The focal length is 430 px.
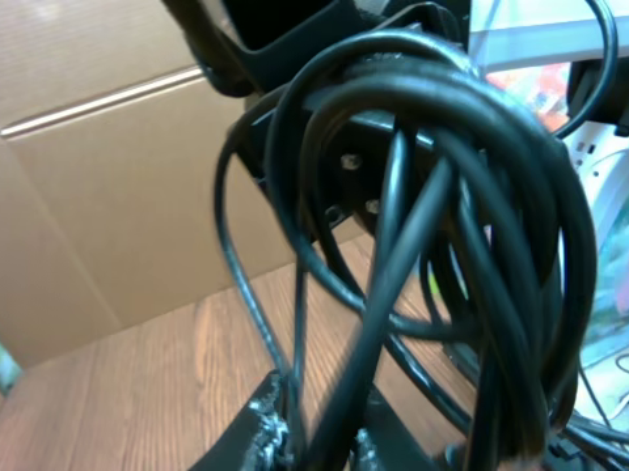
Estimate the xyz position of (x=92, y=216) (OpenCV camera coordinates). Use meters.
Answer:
(-0.412, -0.035, 0.796)

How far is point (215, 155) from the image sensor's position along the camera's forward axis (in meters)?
0.81

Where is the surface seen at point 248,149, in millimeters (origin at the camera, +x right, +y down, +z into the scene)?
(-25, -32, 162)

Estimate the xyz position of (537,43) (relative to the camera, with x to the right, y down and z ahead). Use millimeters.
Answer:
(153, -131, 286)

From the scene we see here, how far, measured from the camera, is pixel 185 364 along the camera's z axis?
2.493 ft

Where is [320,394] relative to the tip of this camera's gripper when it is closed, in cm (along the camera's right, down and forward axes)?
(0.0, -0.5, -1.9)

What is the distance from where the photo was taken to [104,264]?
0.84 m

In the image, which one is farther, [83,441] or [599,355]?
[599,355]

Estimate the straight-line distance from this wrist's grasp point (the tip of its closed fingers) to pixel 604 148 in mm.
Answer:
376

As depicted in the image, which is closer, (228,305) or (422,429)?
(422,429)

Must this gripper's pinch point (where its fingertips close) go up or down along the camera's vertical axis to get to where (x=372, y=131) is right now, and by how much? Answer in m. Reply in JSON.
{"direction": "up", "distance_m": 0.067}

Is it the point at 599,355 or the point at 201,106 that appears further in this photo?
the point at 599,355

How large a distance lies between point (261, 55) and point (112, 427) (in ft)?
2.33

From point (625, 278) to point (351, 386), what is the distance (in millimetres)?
1661

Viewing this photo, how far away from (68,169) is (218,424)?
0.51m

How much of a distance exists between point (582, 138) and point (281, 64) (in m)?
0.33

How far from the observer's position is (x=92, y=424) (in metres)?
0.69

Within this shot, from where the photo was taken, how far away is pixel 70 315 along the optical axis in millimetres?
863

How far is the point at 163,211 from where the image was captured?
2.712 feet

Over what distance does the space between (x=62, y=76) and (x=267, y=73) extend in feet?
2.30

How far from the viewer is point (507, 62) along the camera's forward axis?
0.926 feet

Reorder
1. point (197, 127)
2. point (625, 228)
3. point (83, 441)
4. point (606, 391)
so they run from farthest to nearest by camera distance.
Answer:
point (606, 391)
point (625, 228)
point (197, 127)
point (83, 441)

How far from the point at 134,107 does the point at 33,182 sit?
8.66 inches

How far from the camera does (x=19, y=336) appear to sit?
854mm

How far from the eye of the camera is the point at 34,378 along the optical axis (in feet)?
2.76

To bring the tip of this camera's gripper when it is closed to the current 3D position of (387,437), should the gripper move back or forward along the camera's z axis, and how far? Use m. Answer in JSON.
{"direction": "back", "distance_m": 0.032}

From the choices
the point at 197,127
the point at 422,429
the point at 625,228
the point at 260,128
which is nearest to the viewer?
the point at 260,128
